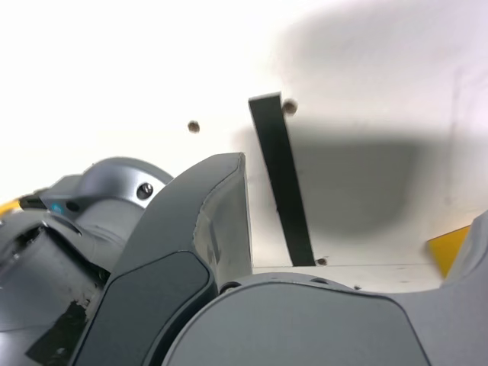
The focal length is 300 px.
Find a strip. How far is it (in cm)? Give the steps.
Pixel: (281, 182)
Opposite edges: (271, 184), (297, 178)
Size in the image = √((297 - 271)² + (184 - 178)²) = 27 px
Actual size ≈ 1.9 cm
Depth = focal length · actual size / size in the image = 300 · 1.9 / 27 = 21.1 cm
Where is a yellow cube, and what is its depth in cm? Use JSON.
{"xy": [451, 247], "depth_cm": 20.8}
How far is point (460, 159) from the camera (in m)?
0.175
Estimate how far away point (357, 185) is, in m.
0.199
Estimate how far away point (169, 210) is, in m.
0.088
